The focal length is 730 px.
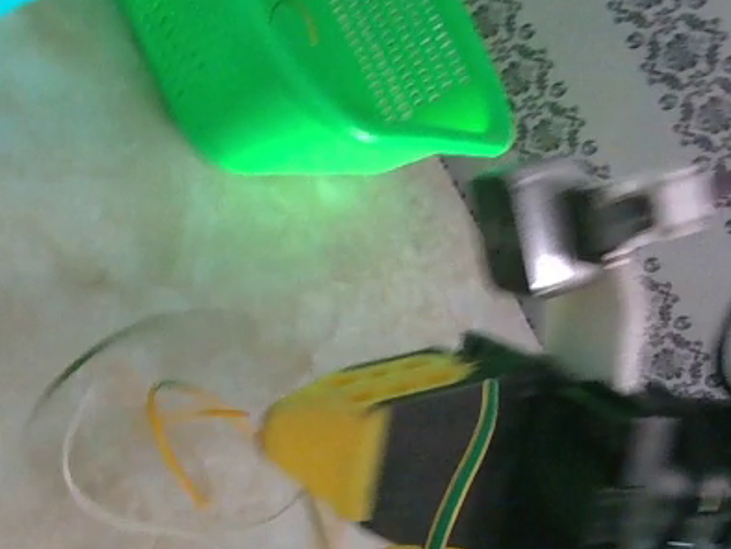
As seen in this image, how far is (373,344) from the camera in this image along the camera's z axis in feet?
1.451

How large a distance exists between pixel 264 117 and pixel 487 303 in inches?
11.49

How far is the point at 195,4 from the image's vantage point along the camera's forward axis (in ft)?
1.153

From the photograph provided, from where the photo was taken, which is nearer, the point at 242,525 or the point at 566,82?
the point at 242,525

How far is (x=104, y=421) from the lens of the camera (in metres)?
0.287

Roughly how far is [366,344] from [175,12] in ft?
0.671

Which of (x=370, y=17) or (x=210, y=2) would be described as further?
(x=370, y=17)

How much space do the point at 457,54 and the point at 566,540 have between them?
408 millimetres

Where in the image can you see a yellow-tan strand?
(164,442)

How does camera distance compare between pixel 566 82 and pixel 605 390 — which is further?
pixel 566 82

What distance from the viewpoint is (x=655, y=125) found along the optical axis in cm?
62.0

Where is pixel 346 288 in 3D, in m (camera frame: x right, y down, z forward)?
(-0.011, 0.009, 0.449)

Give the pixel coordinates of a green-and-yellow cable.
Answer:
(459, 490)

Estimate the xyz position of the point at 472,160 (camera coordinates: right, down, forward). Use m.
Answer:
(0.102, -0.108, 0.698)

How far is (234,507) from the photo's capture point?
0.312 meters

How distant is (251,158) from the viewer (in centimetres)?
39.1

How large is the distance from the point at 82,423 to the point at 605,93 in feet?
1.721

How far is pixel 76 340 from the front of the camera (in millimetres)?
295

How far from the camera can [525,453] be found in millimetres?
211
